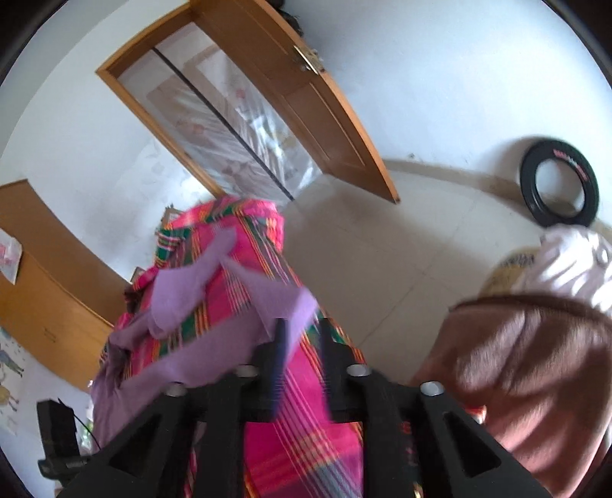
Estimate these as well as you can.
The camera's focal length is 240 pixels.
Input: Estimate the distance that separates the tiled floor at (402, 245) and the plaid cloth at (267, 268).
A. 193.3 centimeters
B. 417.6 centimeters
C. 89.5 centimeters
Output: C
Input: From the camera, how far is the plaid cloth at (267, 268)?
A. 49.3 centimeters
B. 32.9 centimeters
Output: B
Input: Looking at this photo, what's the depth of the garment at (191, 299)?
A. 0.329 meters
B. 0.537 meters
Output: A
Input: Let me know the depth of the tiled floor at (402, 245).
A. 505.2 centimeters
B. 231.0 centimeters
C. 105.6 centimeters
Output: C
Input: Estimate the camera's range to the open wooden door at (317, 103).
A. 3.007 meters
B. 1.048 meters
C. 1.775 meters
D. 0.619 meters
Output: B
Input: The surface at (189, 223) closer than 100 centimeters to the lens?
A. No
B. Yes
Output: B
